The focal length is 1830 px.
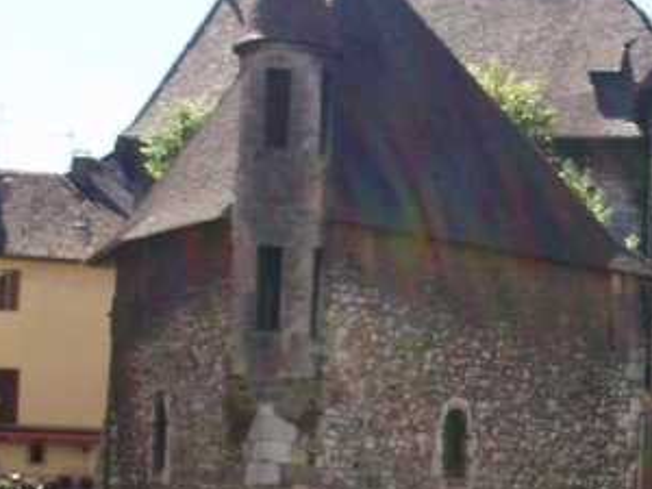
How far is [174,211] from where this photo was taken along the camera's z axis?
26.5m

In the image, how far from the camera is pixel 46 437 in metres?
57.2

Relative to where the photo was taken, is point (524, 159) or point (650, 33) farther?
point (650, 33)

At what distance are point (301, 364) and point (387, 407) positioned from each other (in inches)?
67.3

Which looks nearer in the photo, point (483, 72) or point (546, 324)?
point (546, 324)

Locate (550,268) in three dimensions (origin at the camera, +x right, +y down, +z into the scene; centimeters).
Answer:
(330, 35, 2681)

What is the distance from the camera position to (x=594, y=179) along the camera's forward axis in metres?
32.1

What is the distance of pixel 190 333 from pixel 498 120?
5.95 metres

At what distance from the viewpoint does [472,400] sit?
997 inches

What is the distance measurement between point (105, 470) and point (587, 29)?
12.5 meters

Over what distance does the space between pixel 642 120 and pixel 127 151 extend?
1125 cm

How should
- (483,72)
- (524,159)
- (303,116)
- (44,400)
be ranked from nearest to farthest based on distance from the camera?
(303,116), (524,159), (483,72), (44,400)

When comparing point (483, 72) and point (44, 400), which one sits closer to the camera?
point (483, 72)

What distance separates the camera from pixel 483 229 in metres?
25.5

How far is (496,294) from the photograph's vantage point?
25.8 metres

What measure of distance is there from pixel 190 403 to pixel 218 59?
14247 mm

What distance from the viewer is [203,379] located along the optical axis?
2505cm

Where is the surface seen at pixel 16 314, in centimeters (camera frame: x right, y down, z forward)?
(-963, 219, 5796)

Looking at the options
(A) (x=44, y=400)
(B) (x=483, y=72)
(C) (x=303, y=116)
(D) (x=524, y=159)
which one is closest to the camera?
(C) (x=303, y=116)

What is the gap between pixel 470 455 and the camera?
25296 mm

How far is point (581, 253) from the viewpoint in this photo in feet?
89.6

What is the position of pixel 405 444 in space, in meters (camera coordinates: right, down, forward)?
(1.05, 2.66, 24.34)

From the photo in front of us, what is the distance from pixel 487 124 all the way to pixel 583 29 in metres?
7.78
